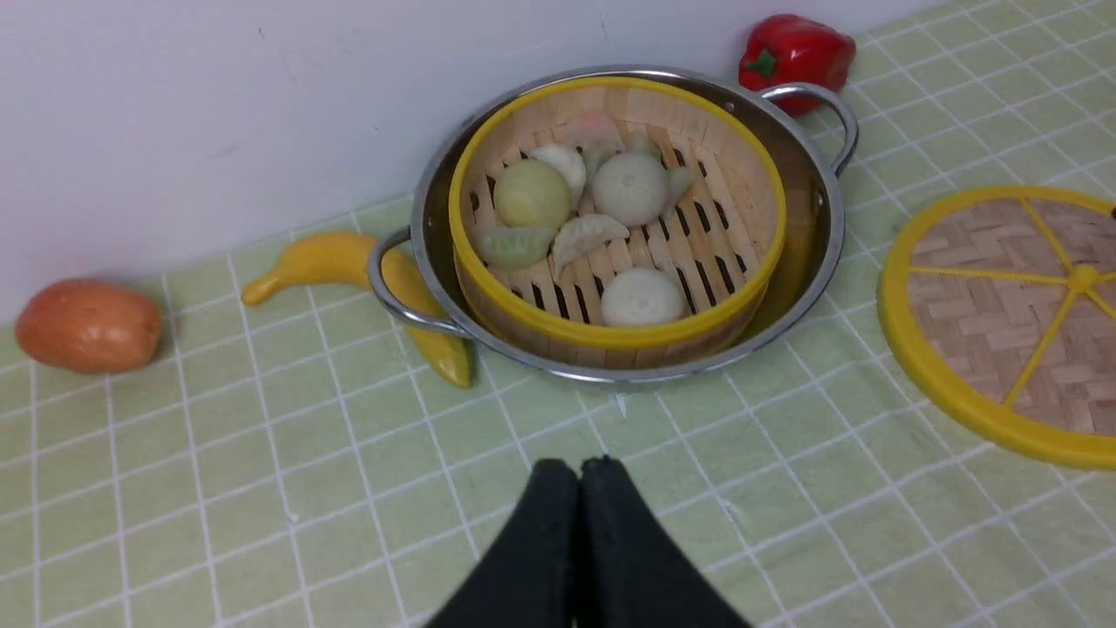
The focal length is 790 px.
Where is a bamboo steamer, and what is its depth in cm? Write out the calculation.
Location: (715, 245)
Endpoints: (450, 222), (785, 222)
Size in pixels = 785 - 450 = 335 px
Real size: about 20.9 cm
Depth = focal length * real size / size in pixels = 790 * 20.9 / 335 = 49.3 cm
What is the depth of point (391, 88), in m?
0.55
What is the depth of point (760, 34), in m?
0.62
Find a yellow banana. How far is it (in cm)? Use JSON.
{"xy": [323, 258], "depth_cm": 55.2}
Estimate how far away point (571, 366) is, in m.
0.44
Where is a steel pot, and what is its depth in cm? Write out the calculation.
Location: (807, 173)
Endpoints: (414, 199), (839, 249)
Size in pixels = sqrt((839 - 414)^2 + (249 - 199)^2) = 428 px
Real size: about 27.0 cm
Depth = focal length * real size / size in pixels = 790 * 27.0 / 428 = 49.8 cm
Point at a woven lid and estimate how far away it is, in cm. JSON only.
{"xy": [997, 284], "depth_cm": 52.0}
